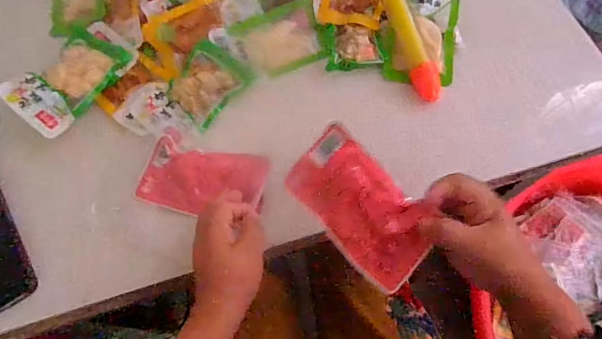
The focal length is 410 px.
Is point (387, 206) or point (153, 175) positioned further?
point (153, 175)

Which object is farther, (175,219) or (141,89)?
(141,89)

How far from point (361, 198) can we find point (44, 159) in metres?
0.354

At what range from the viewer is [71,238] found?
1.404 ft

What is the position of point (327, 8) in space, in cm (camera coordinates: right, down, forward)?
(3.3, -20.1, 51.0)

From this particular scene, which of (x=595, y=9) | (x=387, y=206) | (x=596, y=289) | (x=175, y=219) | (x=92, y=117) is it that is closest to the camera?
(x=387, y=206)

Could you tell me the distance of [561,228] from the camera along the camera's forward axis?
2.532 feet

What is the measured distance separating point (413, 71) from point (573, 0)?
3.098ft

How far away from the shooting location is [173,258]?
416 mm

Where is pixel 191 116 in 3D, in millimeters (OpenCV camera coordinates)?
(-123, -60, 462)

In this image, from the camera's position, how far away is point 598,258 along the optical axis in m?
0.759

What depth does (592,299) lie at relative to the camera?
72.9cm

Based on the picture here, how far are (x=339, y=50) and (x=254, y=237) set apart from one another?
25.0cm

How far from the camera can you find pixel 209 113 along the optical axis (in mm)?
471

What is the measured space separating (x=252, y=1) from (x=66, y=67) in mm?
226

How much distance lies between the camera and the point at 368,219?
0.346 m

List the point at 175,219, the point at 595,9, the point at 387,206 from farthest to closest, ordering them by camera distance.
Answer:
the point at 595,9
the point at 175,219
the point at 387,206

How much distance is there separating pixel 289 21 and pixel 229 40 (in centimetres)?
7.8

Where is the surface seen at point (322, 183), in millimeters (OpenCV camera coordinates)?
(19, 13, 362)

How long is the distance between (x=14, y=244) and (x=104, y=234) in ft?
0.289

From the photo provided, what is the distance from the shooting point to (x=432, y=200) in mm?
326

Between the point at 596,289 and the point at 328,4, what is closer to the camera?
the point at 328,4

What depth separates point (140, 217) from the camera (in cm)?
43.1
